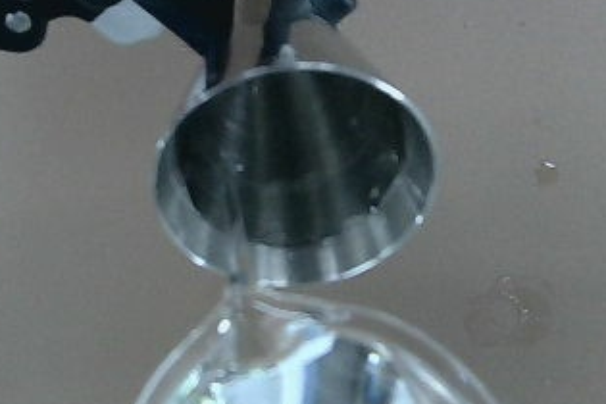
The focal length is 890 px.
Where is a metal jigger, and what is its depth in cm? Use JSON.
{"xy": [297, 164], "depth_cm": 15.9}
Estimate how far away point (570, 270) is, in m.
0.46
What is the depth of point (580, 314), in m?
0.47
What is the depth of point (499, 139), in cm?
42.8
